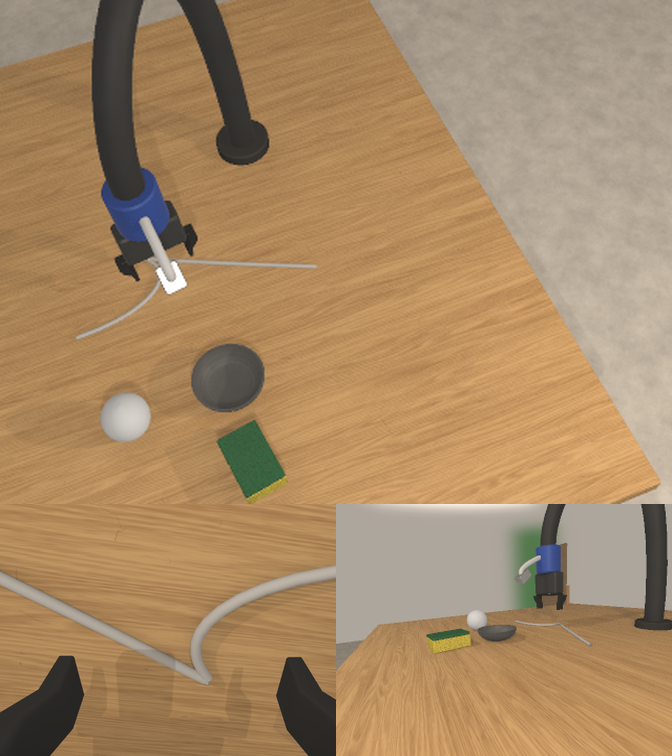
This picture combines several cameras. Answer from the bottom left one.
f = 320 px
Question: what is distance of point [57, 592] to the camera
a. 17.6 cm b. 38.3 cm
Answer: a

Question: I'd like the distance from the camera to point [281, 720].
a. 16.3 cm b. 23.1 cm c. 11.5 cm d. 32.7 cm
Answer: b

Question: Estimate the camera's range to point [256, 706].
a. 22.3 cm b. 2.7 cm c. 11.0 cm d. 5.4 cm
Answer: a

Question: Estimate the distance between the camera and point [251, 607].
a. 25.0 cm b. 17.5 cm c. 8.5 cm d. 12.2 cm
Answer: b

Question: Check whether the distance from the camera to point [228, 716] is below 52 cm.
a. Yes b. No
Answer: a

